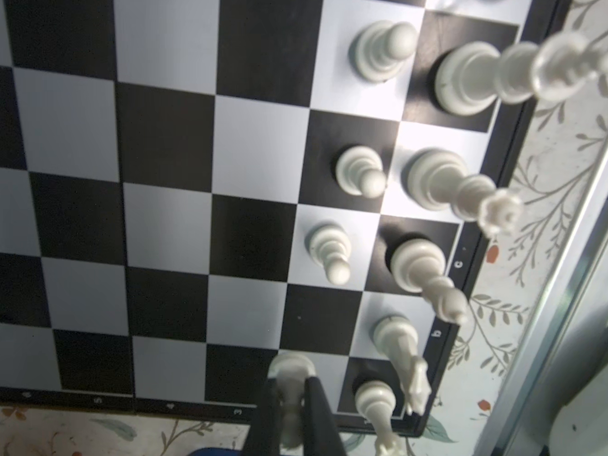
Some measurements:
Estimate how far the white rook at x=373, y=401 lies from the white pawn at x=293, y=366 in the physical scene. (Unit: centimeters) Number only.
6.1
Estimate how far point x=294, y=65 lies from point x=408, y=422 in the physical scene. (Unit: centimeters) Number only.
16.1
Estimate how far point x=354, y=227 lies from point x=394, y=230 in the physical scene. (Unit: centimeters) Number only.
1.6
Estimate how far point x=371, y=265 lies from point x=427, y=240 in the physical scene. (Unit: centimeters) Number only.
2.3
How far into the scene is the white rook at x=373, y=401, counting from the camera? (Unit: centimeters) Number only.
14.1
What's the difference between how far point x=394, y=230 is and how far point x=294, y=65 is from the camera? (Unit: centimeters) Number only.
2.2
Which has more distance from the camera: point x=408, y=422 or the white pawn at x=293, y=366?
point x=408, y=422
